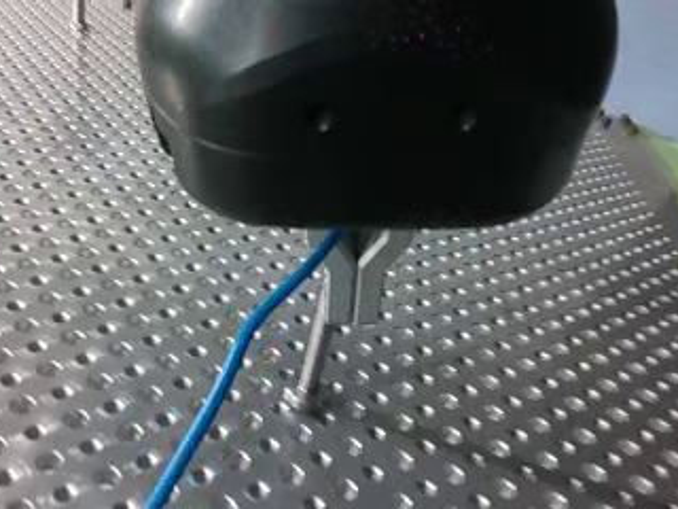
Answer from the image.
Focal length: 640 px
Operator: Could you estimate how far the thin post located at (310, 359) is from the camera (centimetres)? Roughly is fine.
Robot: The thin post located at (310, 359) is at a depth of 25 cm.
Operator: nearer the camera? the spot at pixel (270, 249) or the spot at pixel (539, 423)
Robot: In this photo, of the spot at pixel (270, 249) and the spot at pixel (539, 423), the one closer to the camera is the spot at pixel (539, 423).
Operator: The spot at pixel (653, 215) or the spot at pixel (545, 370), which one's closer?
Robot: Checking the spot at pixel (545, 370) against the spot at pixel (653, 215), the one with less depth is the spot at pixel (545, 370).
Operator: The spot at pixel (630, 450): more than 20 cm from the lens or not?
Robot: yes
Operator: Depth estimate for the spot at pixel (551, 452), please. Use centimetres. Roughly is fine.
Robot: The range from the camera to the spot at pixel (551, 452) is 27 cm.
